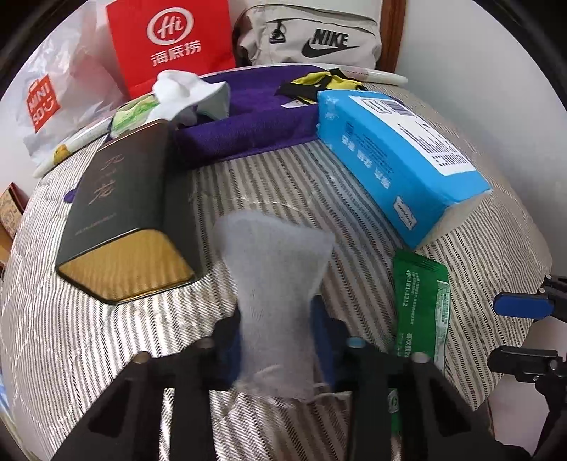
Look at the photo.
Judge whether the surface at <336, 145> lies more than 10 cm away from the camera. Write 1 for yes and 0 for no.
1
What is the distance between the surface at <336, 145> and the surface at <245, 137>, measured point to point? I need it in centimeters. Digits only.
8.5
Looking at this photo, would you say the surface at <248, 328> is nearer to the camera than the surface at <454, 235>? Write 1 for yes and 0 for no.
1
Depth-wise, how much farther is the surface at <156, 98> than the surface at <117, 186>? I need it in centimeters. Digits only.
7.3
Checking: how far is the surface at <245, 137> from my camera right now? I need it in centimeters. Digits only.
17.9
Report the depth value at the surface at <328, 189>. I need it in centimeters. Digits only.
17.6
